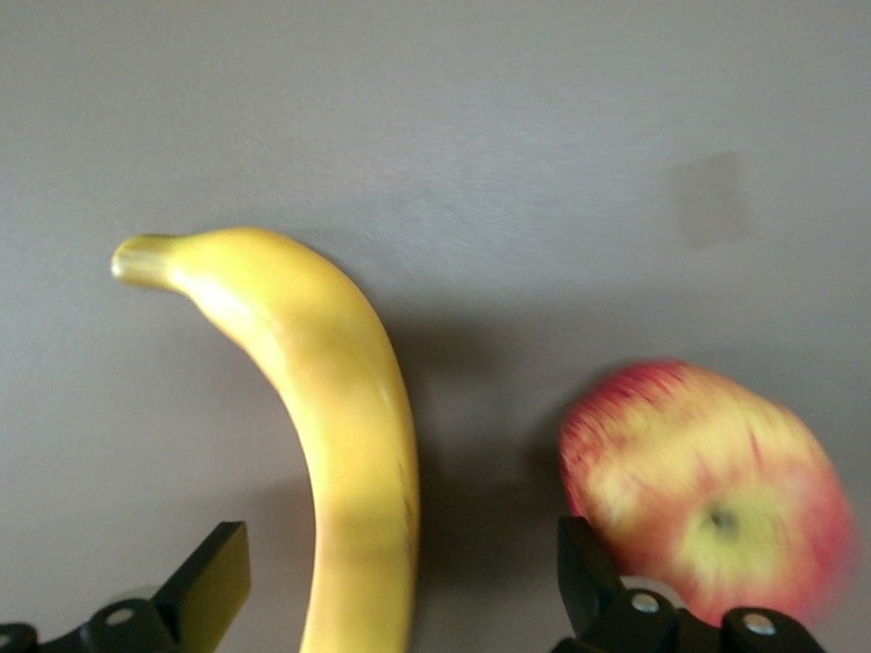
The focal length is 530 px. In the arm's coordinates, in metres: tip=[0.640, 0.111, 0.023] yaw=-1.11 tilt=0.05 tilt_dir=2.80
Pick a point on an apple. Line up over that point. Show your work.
Apple: at (712, 497)
Going straight down, the gripper lands at: (406, 531)
Gap right in the picture ≈ 0.080 m
Gap up in the picture ≈ 0.023 m
Picture right, in the arm's axes = (cos(yaw), sin(yaw)) = (cos(-1.11), sin(-1.11)) = (0.445, -0.896)
Picture up, in the arm's axes = (-sin(yaw), cos(yaw)) = (0.896, 0.445)
Move = gap right * picture right + gap up * picture up = 0.080 * (0.445, -0.896) + 0.023 * (0.896, 0.445) = (0.056, -0.061) m
Goal = tip + move = (0.640, 0.111) + (0.056, -0.061) = (0.696, 0.050) m
Distance to move = sqrt(0.056^2 + (-0.061)^2) = 0.083 m
Lined up before moving (within 0.02 m)? 0.083 >= 0.02, so no
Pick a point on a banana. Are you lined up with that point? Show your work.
Banana: at (276, 298)
Going straight down, the gripper lands at: (406, 531)
Gap right in the picture ≈ -0.038 m
Gap up in the picture ≈ 0.074 m
Picture right, in the arm's axes = (cos(yaw), sin(yaw)) = (cos(-1.11), sin(-1.11)) = (0.445, -0.896)
Picture up, in the arm's axes = (-sin(yaw), cos(yaw)) = (0.896, 0.445)
Move = gap right * picture right + gap up * picture up = -0.038 * (0.445, -0.896) + 0.074 * (0.896, 0.445) = (0.049, 0.067) m
Goal = tip + move = (0.640, 0.111) + (0.049, 0.067) = (0.689, 0.178) m
Distance to move = sqrt(0.049^2 + 0.067^2) = 0.083 m
Lined up (within 0.02 m)? 0.083 >= 0.02, so no
